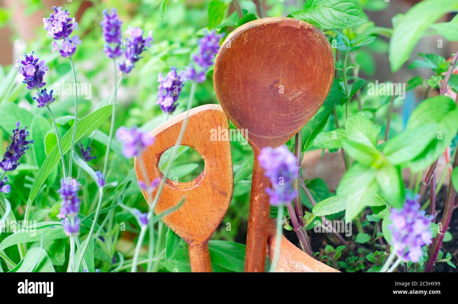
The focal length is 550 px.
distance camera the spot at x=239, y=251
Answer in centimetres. 32.3
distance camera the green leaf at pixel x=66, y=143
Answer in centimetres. 29.0
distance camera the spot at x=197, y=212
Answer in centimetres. 28.2
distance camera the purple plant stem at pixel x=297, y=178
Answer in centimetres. 29.2
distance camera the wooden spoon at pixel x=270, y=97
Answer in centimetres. 27.5
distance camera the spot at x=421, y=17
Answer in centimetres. 21.2
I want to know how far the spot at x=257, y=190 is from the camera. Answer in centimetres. 28.3
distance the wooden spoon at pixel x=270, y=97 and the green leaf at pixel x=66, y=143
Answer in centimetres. 11.0
